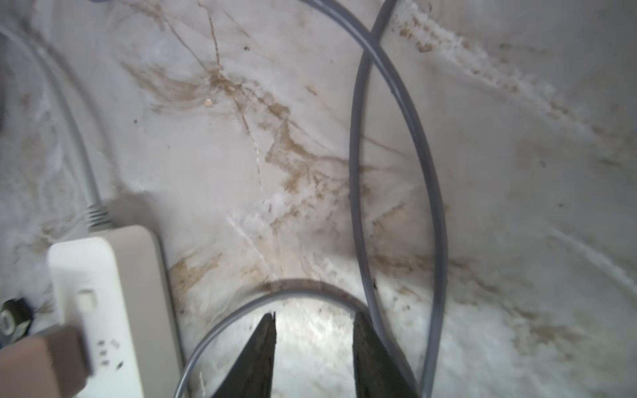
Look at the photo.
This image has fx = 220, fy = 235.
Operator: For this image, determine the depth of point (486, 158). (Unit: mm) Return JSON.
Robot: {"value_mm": 95}
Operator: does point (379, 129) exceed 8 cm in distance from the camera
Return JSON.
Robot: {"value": true}
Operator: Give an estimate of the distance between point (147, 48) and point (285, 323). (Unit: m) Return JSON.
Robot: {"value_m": 0.189}
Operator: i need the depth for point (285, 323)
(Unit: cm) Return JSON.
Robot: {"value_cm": 13.4}
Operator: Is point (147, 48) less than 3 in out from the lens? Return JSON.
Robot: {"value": false}
